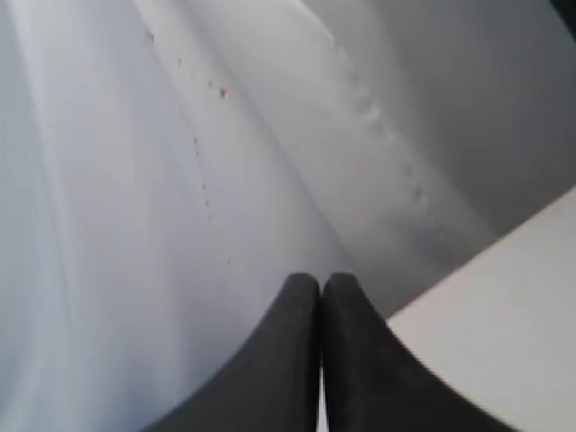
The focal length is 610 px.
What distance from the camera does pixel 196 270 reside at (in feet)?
3.027

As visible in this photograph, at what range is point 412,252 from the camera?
86.9cm

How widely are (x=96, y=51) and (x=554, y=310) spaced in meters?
0.682

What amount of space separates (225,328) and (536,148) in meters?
0.547

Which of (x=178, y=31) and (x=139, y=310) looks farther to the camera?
(x=139, y=310)

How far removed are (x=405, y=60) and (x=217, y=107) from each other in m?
0.286

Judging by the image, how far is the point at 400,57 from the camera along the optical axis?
2.926ft

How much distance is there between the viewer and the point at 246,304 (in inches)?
36.21

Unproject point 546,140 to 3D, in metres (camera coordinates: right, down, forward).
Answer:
(0.398, -0.116, 0.927)

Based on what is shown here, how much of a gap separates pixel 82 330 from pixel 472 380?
2.036 ft

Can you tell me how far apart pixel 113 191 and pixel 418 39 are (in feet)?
1.645

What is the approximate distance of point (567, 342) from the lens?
1.594 feet

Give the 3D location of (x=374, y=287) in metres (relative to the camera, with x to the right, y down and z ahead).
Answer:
(0.126, 0.104, 0.895)

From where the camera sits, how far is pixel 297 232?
888 millimetres

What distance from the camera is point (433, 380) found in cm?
7.8

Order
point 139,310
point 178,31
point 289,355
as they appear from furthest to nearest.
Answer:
1. point 139,310
2. point 178,31
3. point 289,355

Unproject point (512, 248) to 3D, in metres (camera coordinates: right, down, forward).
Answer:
(0.245, 0.036, 0.666)

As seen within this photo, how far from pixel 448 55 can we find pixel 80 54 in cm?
53.2

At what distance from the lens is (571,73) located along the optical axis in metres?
0.931

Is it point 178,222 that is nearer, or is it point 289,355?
point 289,355

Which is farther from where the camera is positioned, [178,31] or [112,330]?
[112,330]

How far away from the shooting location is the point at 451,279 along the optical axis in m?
0.702

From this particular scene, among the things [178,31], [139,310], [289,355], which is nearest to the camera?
[289,355]
